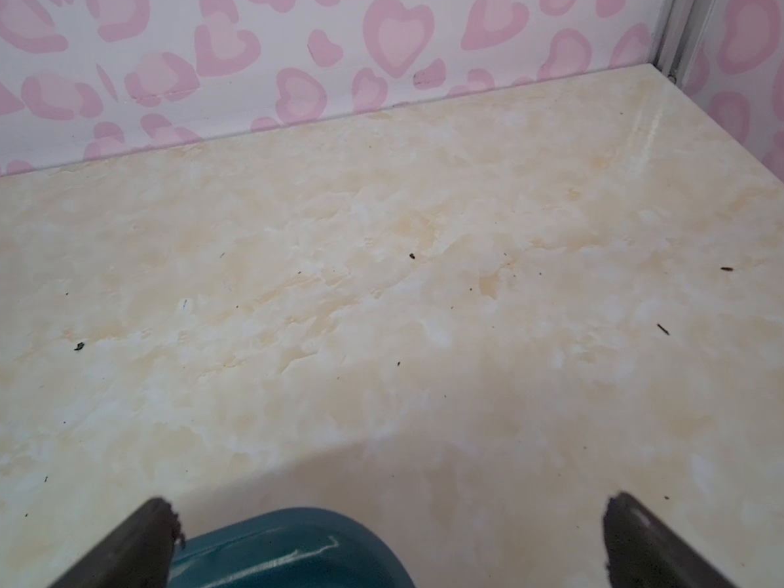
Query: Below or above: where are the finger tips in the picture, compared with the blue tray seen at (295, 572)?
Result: above
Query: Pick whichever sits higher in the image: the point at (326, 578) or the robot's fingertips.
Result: the robot's fingertips
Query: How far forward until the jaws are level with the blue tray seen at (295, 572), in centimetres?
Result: around 5.0 centimetres
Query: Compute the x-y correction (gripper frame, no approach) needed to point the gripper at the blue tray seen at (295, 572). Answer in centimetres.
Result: left: 3.7 centimetres, then down: 10.3 centimetres
